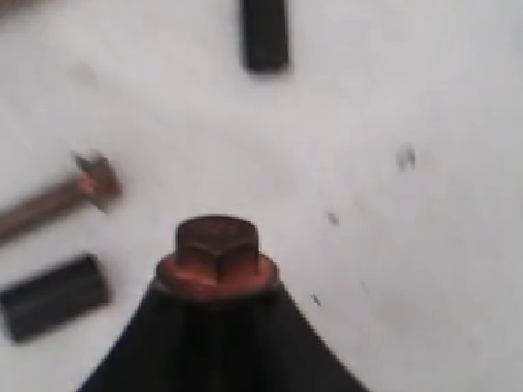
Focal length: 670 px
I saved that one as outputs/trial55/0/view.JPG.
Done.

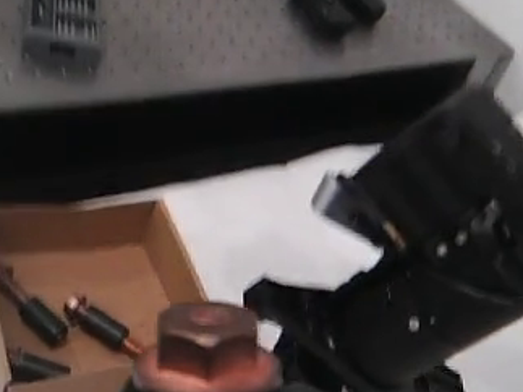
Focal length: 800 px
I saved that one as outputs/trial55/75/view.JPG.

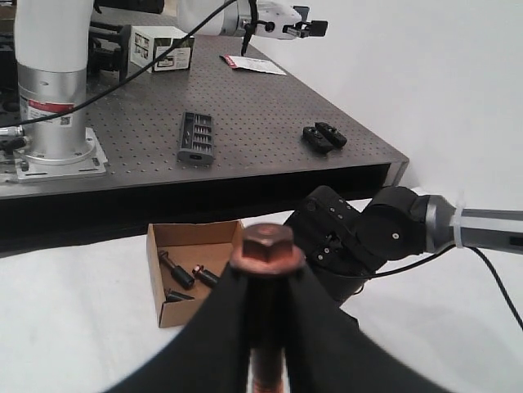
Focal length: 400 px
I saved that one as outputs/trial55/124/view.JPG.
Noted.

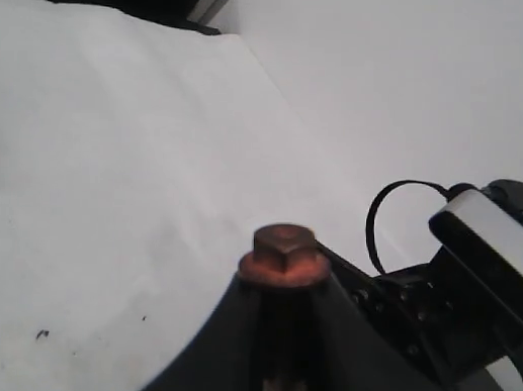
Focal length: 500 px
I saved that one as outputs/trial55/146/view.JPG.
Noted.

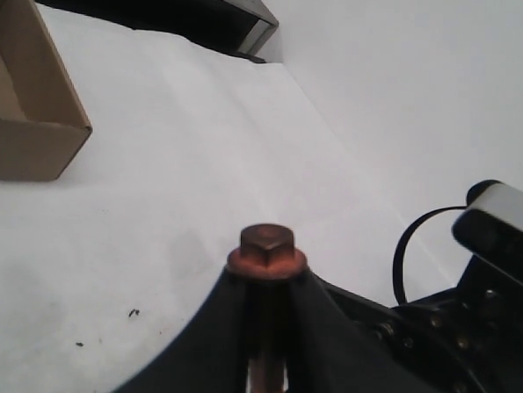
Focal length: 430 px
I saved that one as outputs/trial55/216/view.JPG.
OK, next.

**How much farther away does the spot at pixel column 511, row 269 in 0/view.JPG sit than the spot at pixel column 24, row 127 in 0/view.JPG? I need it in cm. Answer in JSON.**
{"result_cm": 5.6}

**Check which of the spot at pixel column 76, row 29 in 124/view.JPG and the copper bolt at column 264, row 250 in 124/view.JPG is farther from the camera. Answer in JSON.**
{"result": "spot at pixel column 76, row 29 in 124/view.JPG"}

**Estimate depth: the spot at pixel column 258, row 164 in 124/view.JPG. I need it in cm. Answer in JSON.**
{"result_cm": 81.5}

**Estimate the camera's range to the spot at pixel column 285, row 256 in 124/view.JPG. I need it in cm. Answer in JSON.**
{"result_cm": 10.2}

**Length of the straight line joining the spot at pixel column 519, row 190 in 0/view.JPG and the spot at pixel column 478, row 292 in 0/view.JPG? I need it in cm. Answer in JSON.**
{"result_cm": 4.7}

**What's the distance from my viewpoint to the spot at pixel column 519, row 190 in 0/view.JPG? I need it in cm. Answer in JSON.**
{"result_cm": 29.4}

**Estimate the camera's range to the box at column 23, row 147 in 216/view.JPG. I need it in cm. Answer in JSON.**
{"result_cm": 24.1}

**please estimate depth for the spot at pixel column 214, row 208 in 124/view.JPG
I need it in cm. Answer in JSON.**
{"result_cm": 77.3}

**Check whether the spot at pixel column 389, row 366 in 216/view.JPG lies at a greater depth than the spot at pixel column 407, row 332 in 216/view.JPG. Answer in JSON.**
{"result": false}

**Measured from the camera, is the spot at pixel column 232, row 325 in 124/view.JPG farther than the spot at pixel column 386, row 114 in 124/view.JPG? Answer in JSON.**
{"result": false}

